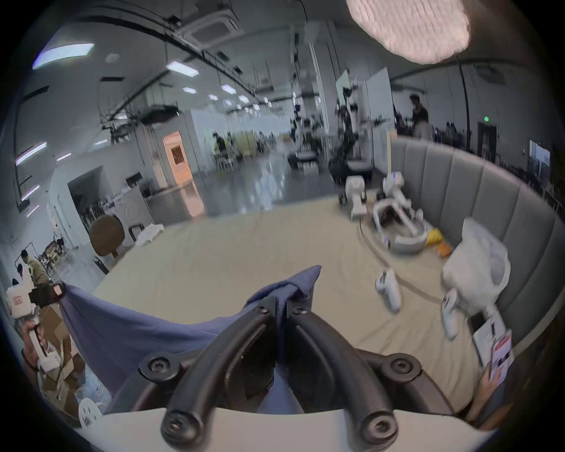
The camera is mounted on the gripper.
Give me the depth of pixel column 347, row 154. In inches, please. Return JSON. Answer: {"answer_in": 94.0}
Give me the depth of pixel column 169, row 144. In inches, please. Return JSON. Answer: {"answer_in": 224.0}
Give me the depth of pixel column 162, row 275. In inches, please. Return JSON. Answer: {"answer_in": 25.7}
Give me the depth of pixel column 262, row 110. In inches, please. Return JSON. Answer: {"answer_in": 232.1}
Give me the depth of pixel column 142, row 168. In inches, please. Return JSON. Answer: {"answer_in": 211.5}
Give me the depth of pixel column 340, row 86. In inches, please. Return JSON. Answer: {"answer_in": 112.0}
